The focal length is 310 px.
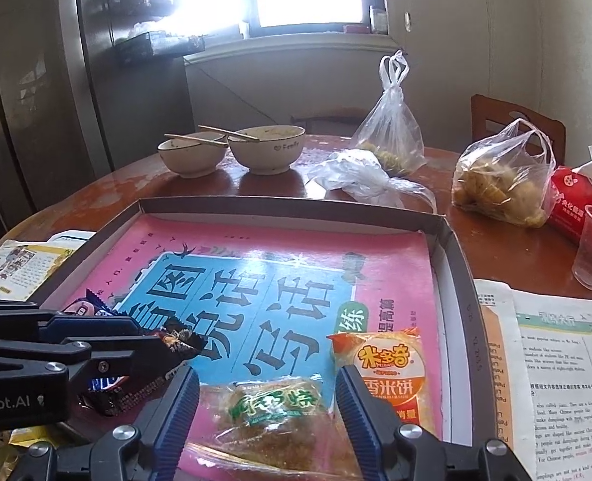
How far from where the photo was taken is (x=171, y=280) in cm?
22.5

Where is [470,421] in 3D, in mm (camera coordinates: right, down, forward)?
(85, 79, 108)

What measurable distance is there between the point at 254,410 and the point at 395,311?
0.116m

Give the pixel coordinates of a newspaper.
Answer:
(571, 368)

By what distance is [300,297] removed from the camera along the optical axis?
202 millimetres

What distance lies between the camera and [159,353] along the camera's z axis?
0.437 feet

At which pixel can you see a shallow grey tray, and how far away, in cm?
(457, 263), 19.4 cm

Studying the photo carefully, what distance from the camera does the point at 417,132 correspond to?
38.7cm

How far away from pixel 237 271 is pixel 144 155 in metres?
0.958

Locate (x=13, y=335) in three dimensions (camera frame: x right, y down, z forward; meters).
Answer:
(-0.141, 0.040, 0.098)

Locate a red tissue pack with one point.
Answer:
[569,197]

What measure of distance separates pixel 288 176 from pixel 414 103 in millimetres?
945

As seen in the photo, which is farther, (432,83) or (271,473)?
(432,83)

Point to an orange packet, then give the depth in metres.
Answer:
(387, 363), 0.127 metres

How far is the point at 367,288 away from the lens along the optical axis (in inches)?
8.13

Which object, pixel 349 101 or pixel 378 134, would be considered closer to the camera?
pixel 378 134

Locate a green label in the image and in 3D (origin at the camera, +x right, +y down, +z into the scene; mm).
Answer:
(268, 418), at (-9, 67, 101)

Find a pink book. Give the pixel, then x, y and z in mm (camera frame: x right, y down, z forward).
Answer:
[273,253], at (-18, 11, 246)

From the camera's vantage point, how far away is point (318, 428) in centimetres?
9.7

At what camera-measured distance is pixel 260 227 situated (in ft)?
0.923

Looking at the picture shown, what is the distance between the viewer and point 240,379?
0.149 meters

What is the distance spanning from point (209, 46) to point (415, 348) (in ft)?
4.580

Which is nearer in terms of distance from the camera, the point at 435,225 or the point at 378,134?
the point at 435,225
